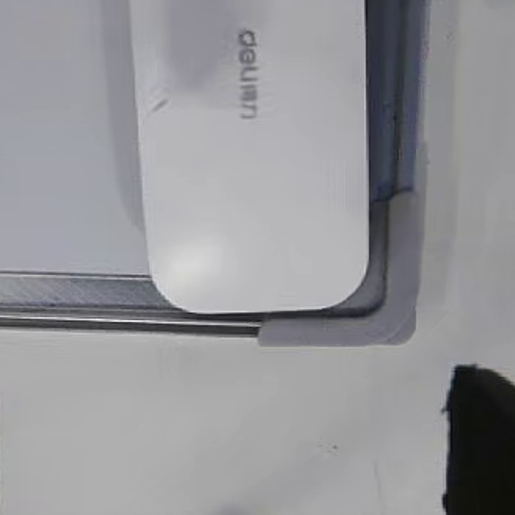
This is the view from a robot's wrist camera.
the white rounded plastic eraser at x=252, y=98 offset from gripper (L/R) - right: 13 mm
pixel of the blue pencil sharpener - not in view
